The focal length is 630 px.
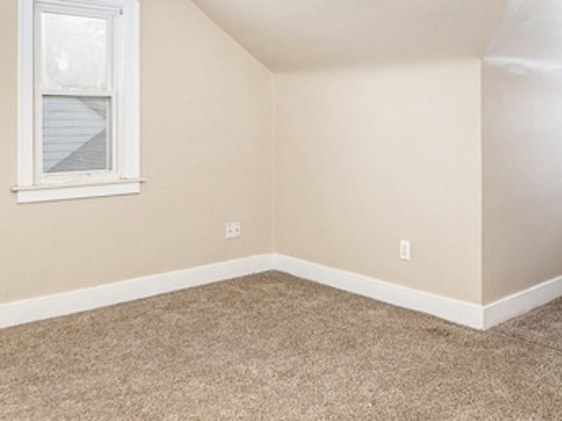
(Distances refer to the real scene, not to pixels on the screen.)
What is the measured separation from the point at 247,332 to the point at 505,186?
6.05ft

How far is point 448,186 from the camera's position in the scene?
13.2 ft

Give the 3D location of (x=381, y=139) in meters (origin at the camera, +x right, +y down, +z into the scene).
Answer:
(0.69, -0.50, 4.37)

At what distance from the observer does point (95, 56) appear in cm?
412

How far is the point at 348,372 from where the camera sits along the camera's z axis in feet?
10.7

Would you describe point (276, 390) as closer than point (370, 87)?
Yes

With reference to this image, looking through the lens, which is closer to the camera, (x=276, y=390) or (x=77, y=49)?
(x=276, y=390)

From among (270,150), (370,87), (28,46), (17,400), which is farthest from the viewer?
(270,150)

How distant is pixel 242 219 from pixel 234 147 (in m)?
0.58

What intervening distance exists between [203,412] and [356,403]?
0.69 m

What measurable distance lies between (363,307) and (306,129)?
4.73 ft

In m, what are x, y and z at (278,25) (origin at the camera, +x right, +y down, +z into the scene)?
(-0.02, -1.29, 4.26)

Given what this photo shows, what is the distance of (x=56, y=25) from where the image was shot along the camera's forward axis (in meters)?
3.91

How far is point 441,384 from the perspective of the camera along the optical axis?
10.4 ft

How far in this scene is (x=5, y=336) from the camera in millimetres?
3670

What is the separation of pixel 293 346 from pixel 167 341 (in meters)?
0.72

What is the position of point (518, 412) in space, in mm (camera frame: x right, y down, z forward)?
(1024, 861, 2900)

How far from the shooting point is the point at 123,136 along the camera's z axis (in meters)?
4.26

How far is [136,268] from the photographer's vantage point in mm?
4435

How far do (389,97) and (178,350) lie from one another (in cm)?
216

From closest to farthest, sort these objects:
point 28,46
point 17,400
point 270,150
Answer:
point 17,400 < point 28,46 < point 270,150

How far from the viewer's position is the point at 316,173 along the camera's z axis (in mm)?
4877

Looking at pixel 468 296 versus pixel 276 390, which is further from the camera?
pixel 468 296
